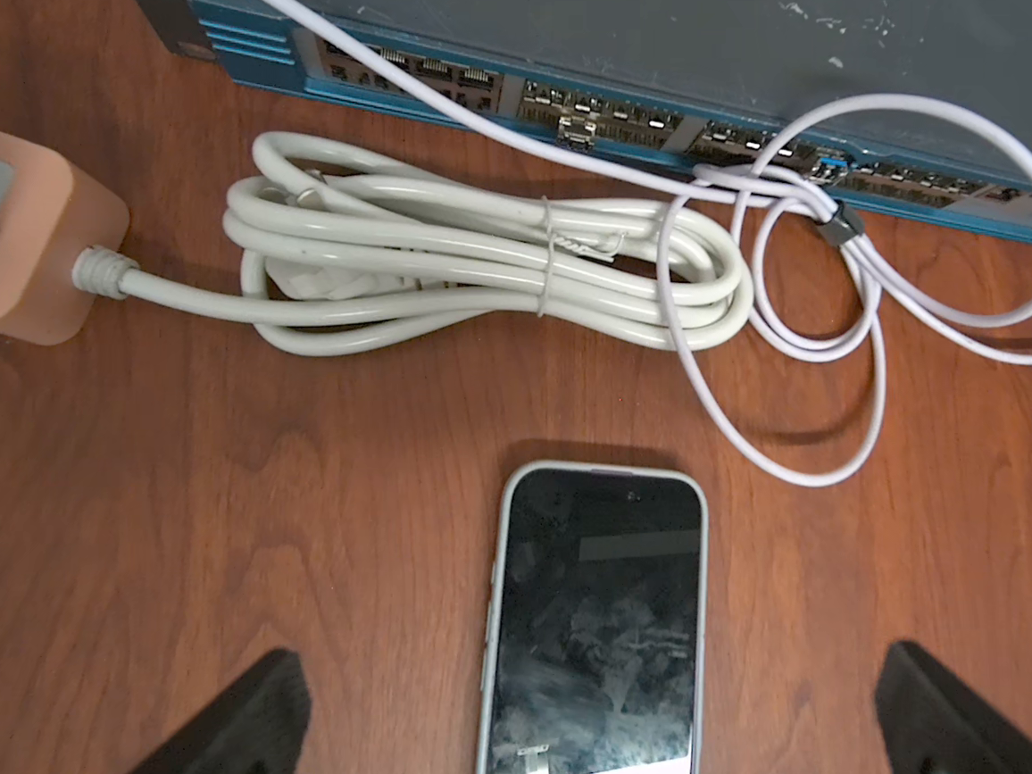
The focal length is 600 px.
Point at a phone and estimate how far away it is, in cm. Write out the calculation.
Pixel: (596, 614)
Endpoints: (486, 651), (701, 663)
Size in pixels = √((701 - 486)² + (663 - 651)²) = 215 px
Physical size ≈ 7.4 cm
Distance from the camera = focal length · physical size / size in pixels = 600 · 7.4 / 215 = 20.7 cm
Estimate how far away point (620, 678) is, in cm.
20.2
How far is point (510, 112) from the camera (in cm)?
22.2
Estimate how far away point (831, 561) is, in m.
0.240
